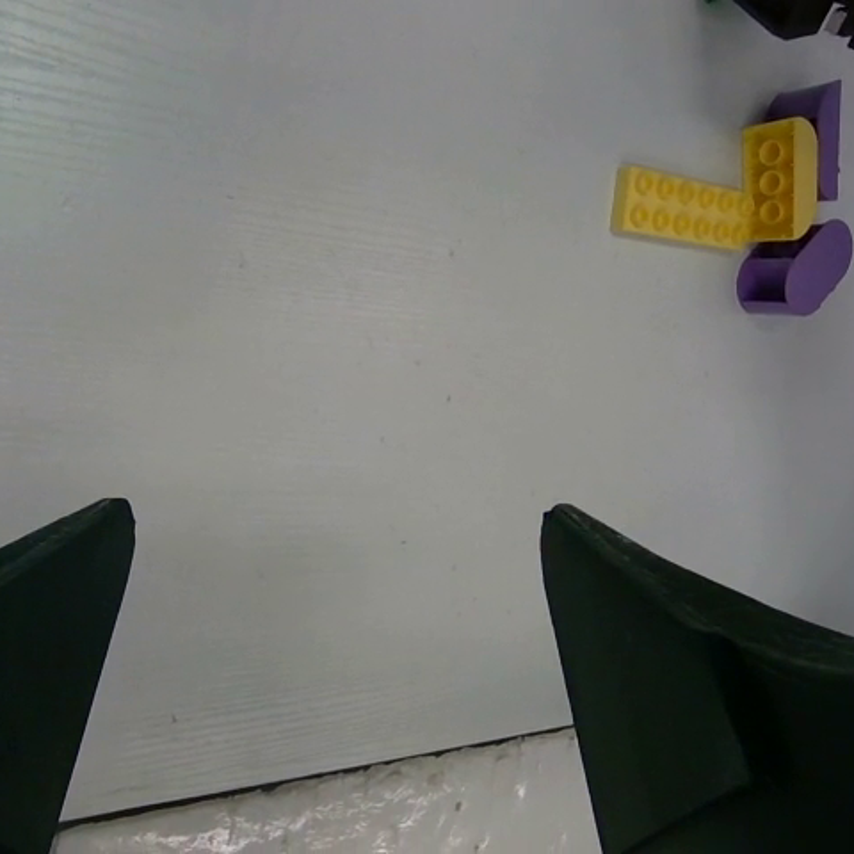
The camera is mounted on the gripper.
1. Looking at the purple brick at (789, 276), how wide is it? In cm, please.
about 4.3 centimeters
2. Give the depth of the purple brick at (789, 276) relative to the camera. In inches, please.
about 15.1 inches
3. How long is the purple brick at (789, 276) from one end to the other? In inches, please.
about 2.5 inches
